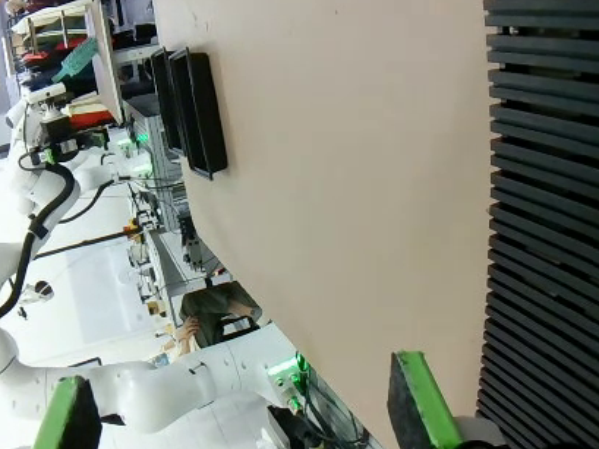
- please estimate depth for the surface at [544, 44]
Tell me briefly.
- The surface at [544, 44] sits 7.4 in from the camera.
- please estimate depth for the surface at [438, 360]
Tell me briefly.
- The surface at [438, 360] sits 14.1 in from the camera.
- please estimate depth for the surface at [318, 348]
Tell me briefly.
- The surface at [318, 348] sits 22.9 in from the camera.
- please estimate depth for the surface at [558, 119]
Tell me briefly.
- The surface at [558, 119] sits 7.6 in from the camera.
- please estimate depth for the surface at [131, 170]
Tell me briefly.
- The surface at [131, 170] sits 103.5 in from the camera.
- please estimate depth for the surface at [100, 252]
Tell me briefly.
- The surface at [100, 252] sits 107.1 in from the camera.
